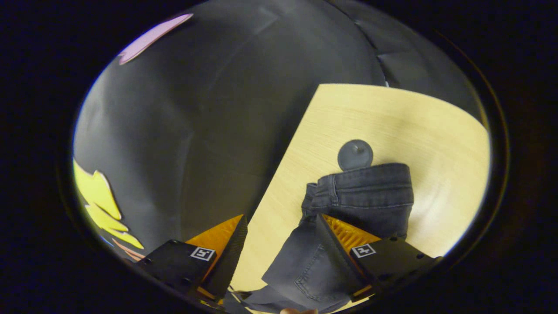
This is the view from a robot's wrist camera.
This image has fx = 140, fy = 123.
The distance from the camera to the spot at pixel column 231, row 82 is 18 centimeters.
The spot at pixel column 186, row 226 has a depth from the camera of 22 centimeters.
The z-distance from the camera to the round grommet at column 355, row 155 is 18 centimeters.
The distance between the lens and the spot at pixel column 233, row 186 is 27 centimeters.
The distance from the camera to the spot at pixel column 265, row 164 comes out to 30 centimeters.
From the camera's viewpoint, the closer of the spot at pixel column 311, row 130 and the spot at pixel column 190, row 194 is the spot at pixel column 190, row 194.
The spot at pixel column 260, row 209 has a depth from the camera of 32 centimeters.
